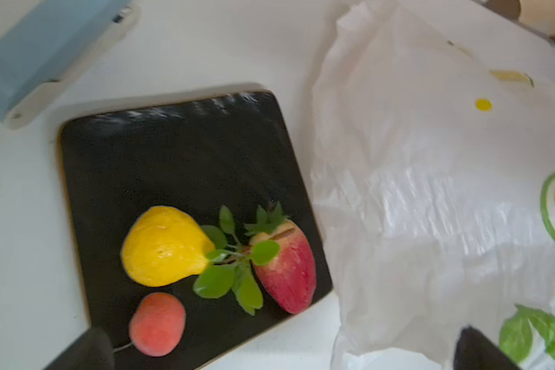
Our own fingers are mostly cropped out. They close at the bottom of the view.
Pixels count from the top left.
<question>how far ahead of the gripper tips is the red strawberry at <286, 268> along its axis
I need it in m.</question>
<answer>0.167 m more.</answer>
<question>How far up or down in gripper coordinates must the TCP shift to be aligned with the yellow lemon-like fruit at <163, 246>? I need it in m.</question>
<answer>The gripper's vertical error to the yellow lemon-like fruit at <163, 246>, expressed in its own frame, is 0.090 m down.</answer>
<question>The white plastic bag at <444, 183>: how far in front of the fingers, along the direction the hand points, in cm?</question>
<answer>19.6 cm in the pointing direction.</answer>
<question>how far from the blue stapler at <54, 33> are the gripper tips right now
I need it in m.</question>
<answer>0.273 m.</answer>
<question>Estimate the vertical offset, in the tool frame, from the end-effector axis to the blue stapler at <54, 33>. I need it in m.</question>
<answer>The up/down offset of the blue stapler at <54, 33> from the tool axis, in the gripper's frame, is 0.032 m up.</answer>
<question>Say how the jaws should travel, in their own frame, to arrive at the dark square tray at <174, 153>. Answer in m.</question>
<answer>Using the gripper's own axes, the move from the fingertips to the dark square tray at <174, 153> is 0.094 m left, 0.069 m down and 0.227 m forward.</answer>
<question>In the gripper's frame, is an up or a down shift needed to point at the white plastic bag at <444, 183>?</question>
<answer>For pointing at the white plastic bag at <444, 183>, the required vertical shift in the tool frame is down.</answer>
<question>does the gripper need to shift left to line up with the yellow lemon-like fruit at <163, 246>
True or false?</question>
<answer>true</answer>
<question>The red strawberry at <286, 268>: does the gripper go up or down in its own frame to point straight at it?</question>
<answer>To aim directly at the red strawberry at <286, 268>, the end effector must shift, in its own frame, down.</answer>
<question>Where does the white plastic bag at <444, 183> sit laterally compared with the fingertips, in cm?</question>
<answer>Should be 13.5 cm right.</answer>
